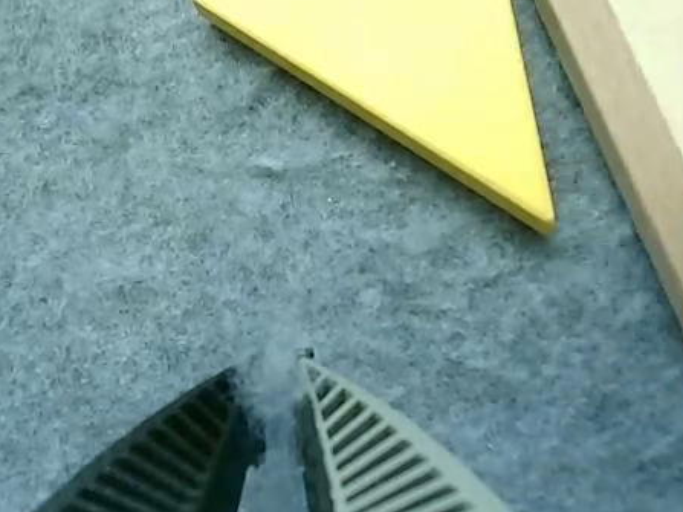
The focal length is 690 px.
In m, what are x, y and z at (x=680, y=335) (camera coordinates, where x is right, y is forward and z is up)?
(0.064, 0.137, -0.015)

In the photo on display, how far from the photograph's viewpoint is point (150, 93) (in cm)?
17.0

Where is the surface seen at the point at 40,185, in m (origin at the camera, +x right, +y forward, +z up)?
(-0.076, 0.169, 0.018)

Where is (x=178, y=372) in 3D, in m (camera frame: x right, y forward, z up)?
(-0.037, 0.152, -0.026)

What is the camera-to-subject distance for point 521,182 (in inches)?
5.45

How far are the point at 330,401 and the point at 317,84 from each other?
7.3 centimetres

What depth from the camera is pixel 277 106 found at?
0.16m

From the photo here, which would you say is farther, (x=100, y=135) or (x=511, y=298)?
(x=100, y=135)

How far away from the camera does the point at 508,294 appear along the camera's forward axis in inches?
5.66

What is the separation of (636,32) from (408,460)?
0.10 metres

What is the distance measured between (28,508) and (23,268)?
0.185ft

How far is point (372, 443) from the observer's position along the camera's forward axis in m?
0.10

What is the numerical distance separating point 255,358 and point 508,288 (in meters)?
0.06

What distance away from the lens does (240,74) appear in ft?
0.55

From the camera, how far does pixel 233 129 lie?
163 millimetres

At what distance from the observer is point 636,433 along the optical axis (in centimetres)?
13.3

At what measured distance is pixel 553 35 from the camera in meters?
0.15

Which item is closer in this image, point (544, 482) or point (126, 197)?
point (544, 482)

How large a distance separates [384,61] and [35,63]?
3.73 inches

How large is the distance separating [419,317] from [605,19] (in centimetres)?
7.1
